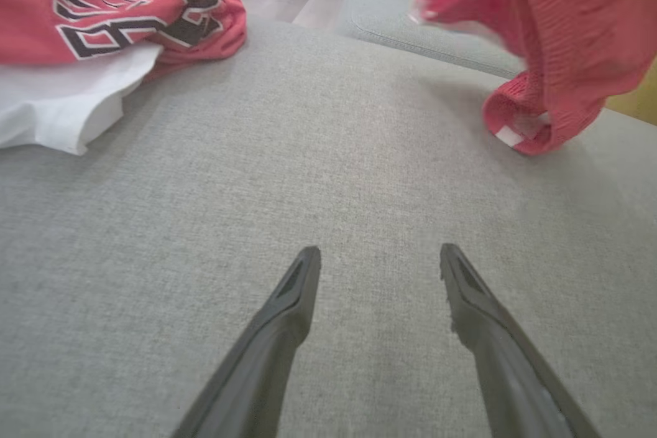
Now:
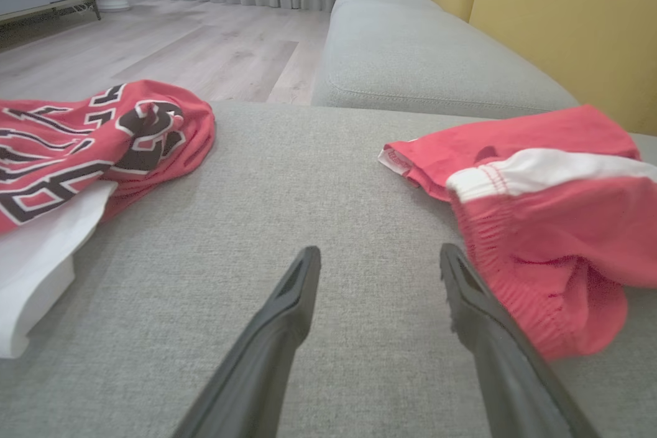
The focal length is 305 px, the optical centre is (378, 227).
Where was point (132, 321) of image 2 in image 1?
[177, 153]
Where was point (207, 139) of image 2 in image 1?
[241, 34]
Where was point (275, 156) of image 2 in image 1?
[302, 61]
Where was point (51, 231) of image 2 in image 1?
[105, 72]
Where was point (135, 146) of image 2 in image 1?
[185, 15]
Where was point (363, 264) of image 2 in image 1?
[377, 149]
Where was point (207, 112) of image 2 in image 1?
[243, 10]
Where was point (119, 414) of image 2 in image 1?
[166, 212]
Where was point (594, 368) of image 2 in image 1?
[555, 252]
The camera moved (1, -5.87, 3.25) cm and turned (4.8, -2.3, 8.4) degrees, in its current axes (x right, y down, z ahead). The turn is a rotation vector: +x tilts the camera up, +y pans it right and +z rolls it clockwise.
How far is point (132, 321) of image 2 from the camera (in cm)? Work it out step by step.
Match in image 1: (177, 153)
Lens distortion: too large to triangulate
Depth ≈ 15.0 cm
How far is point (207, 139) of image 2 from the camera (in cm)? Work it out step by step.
Match in image 1: (241, 34)
Lens distortion: small
Without the rotation = (241, 34) rotated by (-4.8, 2.3, -8.4) degrees = (238, 90)
Disparity in y = 90 - 139 = -49 px
Pixels from centre = 90 - 227 = -137 px
Depth = (focal length · move down - pixels from centre · move ahead) / disparity = (305 · (-5.87) - (-137) · 3.25) / (-49) = (-1790.35 - (-445.25)) / (-49) = -1345.1 / (-49) = 27.5 cm
